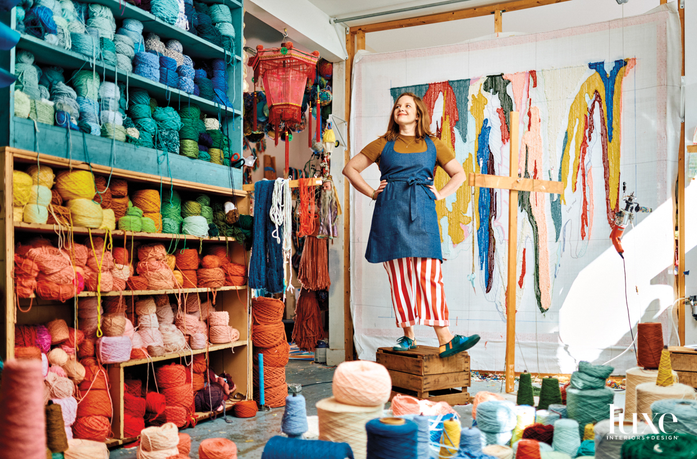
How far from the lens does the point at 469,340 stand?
315 centimetres

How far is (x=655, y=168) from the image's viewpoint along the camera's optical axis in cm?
391

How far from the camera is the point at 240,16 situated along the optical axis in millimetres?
3600

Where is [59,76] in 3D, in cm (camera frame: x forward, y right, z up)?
(273, -142, 75)

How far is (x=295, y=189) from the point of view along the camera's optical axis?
4133 millimetres

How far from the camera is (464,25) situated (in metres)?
4.94

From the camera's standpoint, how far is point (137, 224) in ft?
9.22

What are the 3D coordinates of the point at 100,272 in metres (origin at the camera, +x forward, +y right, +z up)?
(2.55, -1.14, -0.20)

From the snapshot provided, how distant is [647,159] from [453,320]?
1834 mm

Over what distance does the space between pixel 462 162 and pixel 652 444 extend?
333cm

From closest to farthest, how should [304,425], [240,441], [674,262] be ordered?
[304,425] → [240,441] → [674,262]

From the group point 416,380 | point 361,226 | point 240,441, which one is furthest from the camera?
point 361,226

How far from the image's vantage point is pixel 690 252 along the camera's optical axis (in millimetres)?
3836

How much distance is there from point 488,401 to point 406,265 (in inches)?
43.2

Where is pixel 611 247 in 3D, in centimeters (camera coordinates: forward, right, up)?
(403, 191, -13)

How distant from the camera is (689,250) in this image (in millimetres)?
3842

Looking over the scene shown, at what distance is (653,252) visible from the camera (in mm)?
3893

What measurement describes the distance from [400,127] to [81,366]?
2152 mm

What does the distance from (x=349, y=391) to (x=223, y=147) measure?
232cm

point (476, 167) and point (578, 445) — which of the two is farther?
point (476, 167)

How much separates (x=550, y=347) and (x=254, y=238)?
237cm

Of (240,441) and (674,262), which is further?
(674,262)

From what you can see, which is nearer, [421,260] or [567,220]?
[421,260]
